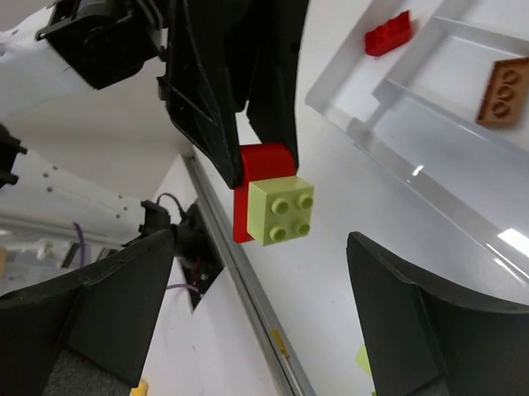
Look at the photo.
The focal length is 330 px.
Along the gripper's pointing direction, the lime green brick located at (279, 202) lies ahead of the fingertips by 1 inch.
